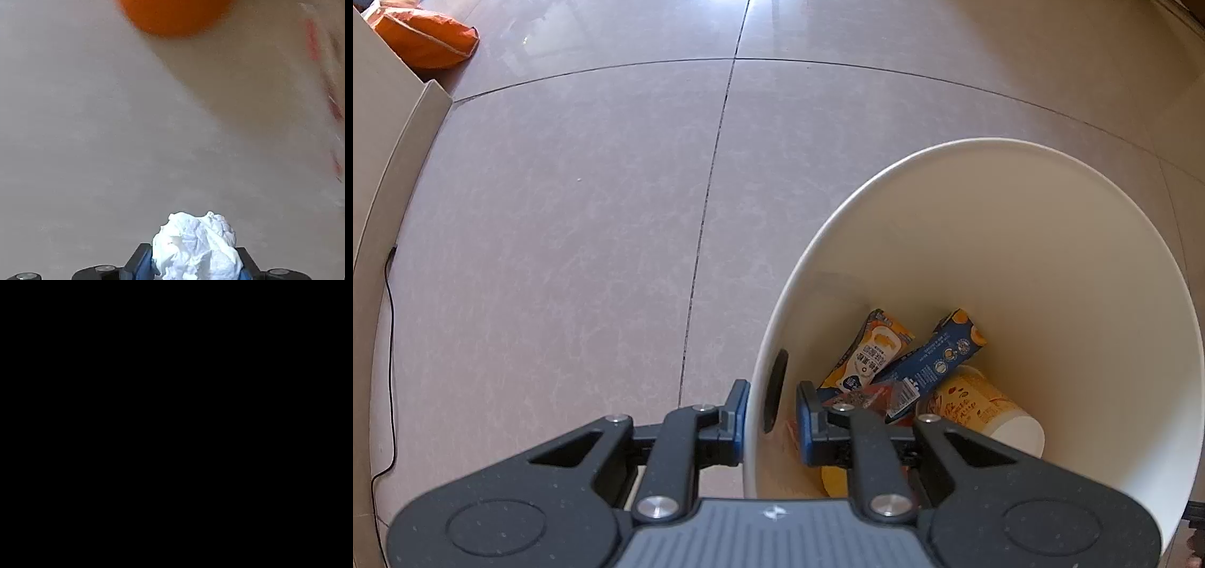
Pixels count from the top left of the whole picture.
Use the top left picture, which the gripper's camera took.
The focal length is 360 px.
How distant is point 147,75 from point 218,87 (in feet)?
0.15

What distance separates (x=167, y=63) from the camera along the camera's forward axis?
0.24 m

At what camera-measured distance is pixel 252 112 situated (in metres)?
0.24

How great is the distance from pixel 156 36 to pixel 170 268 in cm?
16.6

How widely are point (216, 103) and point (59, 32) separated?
0.390 ft

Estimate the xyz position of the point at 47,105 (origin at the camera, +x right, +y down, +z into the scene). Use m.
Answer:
(-0.086, -0.025, 0.242)

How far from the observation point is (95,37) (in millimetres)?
238

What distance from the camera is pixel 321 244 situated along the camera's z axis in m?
0.24

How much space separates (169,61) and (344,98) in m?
0.12

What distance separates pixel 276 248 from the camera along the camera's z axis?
0.24 metres

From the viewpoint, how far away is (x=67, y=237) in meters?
0.25

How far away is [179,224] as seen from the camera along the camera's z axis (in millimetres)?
123

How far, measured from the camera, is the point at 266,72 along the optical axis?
0.24 metres

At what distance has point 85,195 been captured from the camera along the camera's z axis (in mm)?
245

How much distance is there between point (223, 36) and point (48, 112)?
0.428 ft

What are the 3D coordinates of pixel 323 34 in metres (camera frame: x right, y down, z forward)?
(0.103, -0.075, 0.230)

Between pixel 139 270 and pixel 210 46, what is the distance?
17.0cm

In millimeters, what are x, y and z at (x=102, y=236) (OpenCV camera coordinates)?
(-49, 66, 245)
